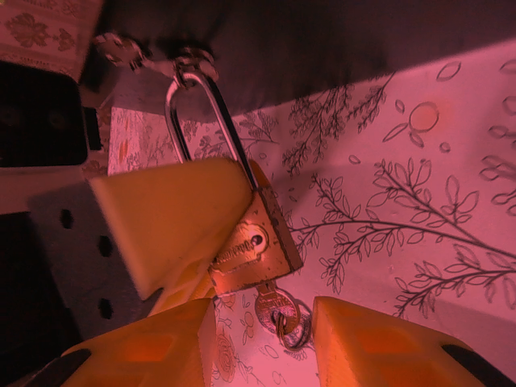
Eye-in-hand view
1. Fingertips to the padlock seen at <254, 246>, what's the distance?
2cm
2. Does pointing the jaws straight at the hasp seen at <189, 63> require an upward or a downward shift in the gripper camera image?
up
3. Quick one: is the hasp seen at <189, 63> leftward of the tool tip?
yes
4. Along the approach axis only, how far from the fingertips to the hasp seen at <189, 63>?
4cm
